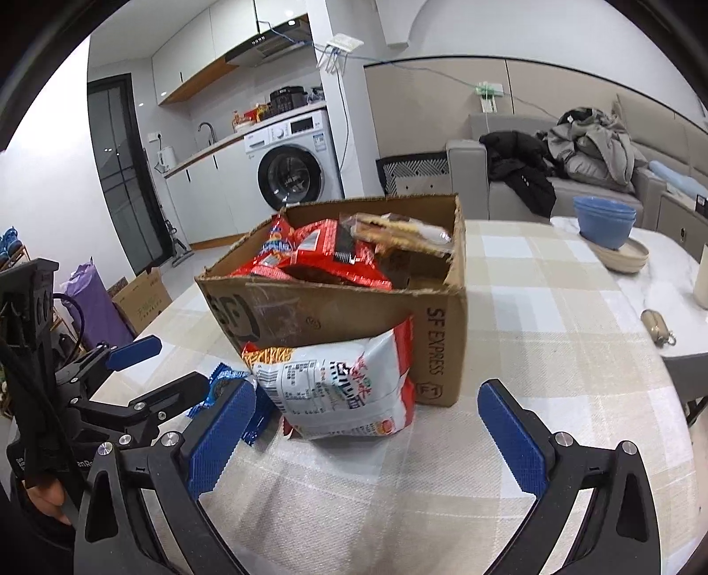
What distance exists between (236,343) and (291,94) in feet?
7.907

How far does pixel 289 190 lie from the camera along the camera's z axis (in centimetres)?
195.3

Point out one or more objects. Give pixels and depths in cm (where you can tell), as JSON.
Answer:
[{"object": "white washing machine", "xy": [291, 163], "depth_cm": 179.2}, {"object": "beige dish", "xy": [624, 261]}, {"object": "cardboard box", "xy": [345, 309], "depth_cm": 16.0}, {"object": "clear-wrapped biscuit pack", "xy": [398, 234]}, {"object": "white noodle bag", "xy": [349, 389], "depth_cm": 14.1}]

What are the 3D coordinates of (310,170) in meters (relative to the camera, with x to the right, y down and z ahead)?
(-0.385, -0.950, 1.707)

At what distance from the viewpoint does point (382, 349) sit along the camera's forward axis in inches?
5.62

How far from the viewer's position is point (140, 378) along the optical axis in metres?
0.269

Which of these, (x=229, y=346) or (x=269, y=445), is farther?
(x=229, y=346)

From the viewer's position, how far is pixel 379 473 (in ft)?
0.528

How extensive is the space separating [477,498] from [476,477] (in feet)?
0.050

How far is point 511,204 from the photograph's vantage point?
1.180 meters

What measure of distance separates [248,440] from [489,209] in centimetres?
141.4

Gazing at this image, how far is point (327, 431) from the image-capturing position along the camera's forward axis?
15.6 cm

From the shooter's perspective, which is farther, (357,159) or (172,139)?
(172,139)

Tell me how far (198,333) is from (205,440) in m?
0.334

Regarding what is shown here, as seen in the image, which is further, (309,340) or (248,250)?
(248,250)

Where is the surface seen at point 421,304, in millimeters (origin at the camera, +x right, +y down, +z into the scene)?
(29, -1, 141)

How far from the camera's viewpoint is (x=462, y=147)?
1073 millimetres

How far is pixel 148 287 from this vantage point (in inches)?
48.53
